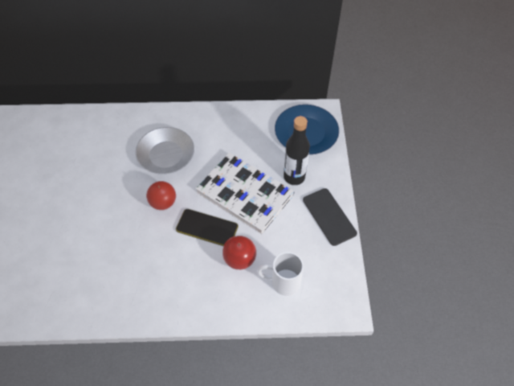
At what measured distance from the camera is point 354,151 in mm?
2594

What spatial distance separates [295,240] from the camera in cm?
141.6

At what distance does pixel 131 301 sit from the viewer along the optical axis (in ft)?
4.348

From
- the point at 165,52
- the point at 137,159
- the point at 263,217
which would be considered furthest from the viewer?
the point at 165,52

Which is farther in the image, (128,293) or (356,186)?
(356,186)

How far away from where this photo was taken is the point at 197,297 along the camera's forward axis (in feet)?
4.366

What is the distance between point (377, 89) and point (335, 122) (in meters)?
1.298

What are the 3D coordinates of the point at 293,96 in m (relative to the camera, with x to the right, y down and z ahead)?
(0.129, -0.341, 1.975)

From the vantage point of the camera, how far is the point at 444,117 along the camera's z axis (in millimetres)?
2708

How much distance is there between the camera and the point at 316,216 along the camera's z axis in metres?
1.444

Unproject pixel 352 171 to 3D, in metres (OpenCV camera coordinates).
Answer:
(0.434, -0.096, 2.533)

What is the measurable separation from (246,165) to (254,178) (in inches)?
1.82

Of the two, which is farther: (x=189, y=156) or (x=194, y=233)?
(x=189, y=156)

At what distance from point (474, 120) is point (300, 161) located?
1616mm

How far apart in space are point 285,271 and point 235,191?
0.828 ft

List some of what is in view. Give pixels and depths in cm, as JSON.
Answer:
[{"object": "book", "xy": [245, 192], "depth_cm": 146.6}]

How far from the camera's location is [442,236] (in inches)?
92.78

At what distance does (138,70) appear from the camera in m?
1.847
